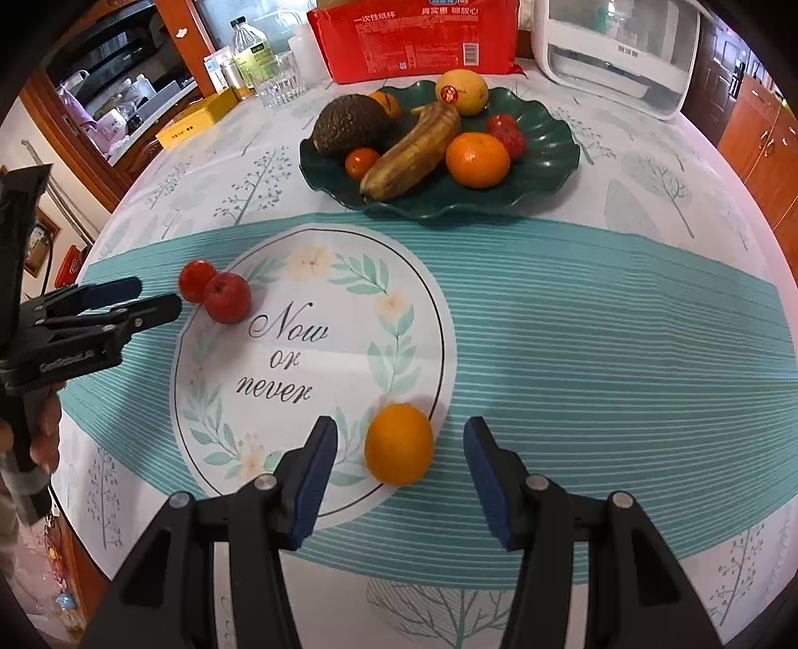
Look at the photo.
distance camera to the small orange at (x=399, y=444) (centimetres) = 11.9
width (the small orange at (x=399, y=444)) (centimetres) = 3.0
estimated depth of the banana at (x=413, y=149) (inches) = 6.8
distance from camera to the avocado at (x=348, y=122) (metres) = 0.187
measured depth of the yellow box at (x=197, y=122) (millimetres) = 378
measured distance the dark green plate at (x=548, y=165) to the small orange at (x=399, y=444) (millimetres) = 221
